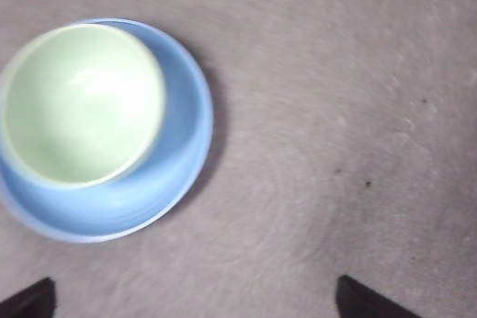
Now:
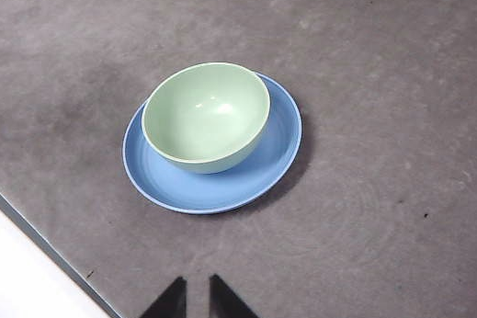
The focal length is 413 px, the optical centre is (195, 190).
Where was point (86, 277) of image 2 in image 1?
out of view
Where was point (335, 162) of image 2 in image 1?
[258, 131]
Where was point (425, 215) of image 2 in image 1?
[368, 184]
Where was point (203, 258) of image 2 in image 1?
[129, 284]
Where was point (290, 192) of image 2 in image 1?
[213, 181]
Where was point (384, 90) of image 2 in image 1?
[302, 16]
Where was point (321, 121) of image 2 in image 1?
[232, 75]
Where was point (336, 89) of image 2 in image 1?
[244, 24]
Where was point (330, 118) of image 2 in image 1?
[242, 68]
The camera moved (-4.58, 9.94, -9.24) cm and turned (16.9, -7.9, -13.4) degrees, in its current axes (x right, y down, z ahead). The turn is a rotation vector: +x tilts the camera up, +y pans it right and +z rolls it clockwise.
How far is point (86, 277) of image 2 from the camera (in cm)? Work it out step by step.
Match in image 1: out of view, so can't triangulate
Depth ≈ 42.5 cm
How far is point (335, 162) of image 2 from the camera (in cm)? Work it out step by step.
Match in image 1: (258, 131)
Lens distortion: small
With the camera's turn undone = (258, 131) rotated by (-16.9, 7.9, 13.4) degrees = (316, 277)
Disparity in y = 277 - 162 = 115 px
Pixels from centre = 277 - 190 = 87 px
Depth = (focal length × move down - pixels from centre × move ahead) / disparity = (413 × 9.94 - 87 × (-9.24)) / 115 = (4105.22 - (-803.88)) / 115 = 4909.1 / 115 = 42.7 cm
